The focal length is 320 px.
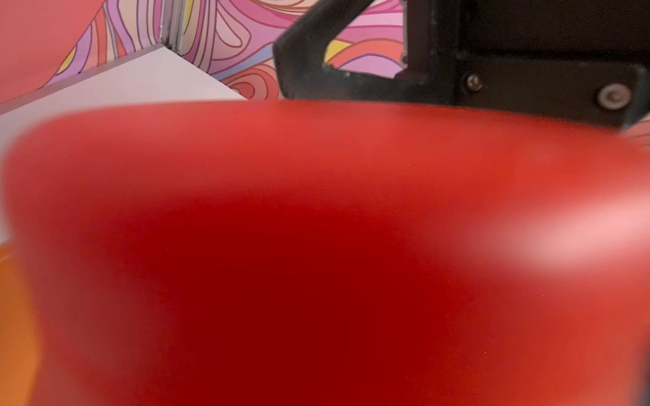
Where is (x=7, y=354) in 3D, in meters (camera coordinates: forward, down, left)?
(0.248, 0.128, 0.285)

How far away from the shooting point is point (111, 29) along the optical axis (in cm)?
53.2

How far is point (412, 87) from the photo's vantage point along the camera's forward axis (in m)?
0.12

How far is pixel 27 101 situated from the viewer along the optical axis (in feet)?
1.39

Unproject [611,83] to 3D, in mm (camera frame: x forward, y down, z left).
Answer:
(88, -28, -68)

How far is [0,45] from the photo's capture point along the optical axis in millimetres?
368

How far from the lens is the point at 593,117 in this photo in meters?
0.09

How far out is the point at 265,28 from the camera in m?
0.64

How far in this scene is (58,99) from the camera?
1.425 feet

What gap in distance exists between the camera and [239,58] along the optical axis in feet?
2.27

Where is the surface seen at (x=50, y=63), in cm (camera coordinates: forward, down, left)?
(44.9, -21.5, 45.0)

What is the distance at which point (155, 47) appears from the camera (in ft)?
2.14
